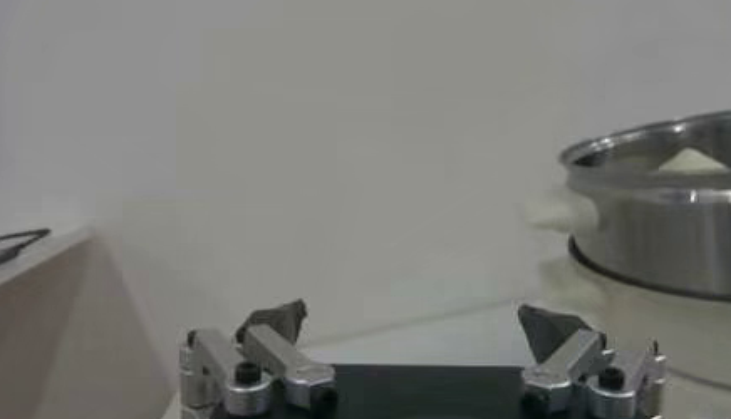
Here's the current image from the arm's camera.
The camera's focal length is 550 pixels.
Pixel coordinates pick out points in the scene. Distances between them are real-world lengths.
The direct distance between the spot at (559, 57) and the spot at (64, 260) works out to 65 centimeters.
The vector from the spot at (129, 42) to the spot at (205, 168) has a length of 17 centimeters.
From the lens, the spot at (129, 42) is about 64 centimeters away.
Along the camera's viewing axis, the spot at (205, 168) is 67 centimeters out.
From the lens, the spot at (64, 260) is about 69 centimeters away.
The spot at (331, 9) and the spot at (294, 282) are 33 centimeters apart.
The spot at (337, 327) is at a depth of 71 centimeters.
